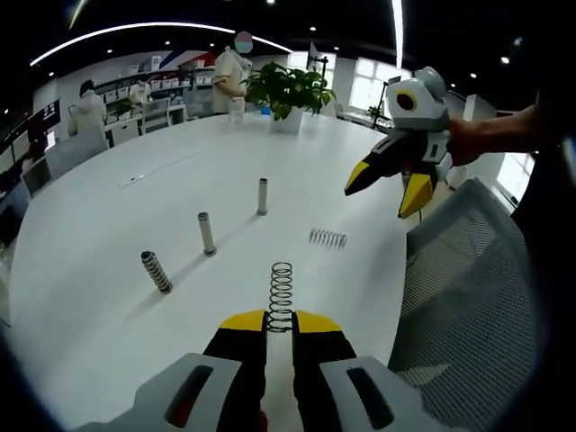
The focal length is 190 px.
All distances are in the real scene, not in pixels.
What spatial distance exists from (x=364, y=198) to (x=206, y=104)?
9.022 feet

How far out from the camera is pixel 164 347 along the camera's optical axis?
0.414ft

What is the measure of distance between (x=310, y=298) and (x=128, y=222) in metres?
0.311

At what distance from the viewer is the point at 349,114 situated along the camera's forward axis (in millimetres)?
3058

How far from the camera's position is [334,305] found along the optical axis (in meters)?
0.189

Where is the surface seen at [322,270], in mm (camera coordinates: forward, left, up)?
(226, -49, -57)

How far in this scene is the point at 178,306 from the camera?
0.164 meters

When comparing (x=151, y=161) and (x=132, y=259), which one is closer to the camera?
(x=132, y=259)

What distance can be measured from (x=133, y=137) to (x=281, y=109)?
257.9 centimetres

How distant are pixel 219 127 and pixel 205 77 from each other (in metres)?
5.396

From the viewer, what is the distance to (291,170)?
1.464 feet

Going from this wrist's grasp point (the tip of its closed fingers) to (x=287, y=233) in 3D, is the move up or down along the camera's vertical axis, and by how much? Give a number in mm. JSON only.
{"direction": "up", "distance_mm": 45}

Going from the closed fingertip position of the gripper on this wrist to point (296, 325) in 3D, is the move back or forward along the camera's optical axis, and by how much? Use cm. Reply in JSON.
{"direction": "back", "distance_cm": 2.6}

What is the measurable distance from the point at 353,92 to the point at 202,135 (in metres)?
5.413

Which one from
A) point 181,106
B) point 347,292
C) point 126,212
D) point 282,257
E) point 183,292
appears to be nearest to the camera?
point 183,292

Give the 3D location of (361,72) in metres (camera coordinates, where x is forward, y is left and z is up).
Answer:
(3.749, -2.222, 4.306)

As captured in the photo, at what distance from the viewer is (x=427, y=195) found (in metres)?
0.147

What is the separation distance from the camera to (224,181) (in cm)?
37.2

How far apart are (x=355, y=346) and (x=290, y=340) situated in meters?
0.067

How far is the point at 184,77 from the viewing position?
2699 mm

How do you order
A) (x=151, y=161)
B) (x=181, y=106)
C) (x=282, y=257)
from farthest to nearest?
(x=181, y=106), (x=151, y=161), (x=282, y=257)

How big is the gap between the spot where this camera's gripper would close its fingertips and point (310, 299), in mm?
86

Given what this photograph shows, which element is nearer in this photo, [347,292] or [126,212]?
[347,292]

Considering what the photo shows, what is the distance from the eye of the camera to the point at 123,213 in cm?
26.1

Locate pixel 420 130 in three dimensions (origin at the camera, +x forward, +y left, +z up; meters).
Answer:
(0.169, -0.173, 0.118)

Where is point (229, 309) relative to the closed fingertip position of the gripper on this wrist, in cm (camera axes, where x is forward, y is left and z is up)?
(5.8, 5.8, -2.8)
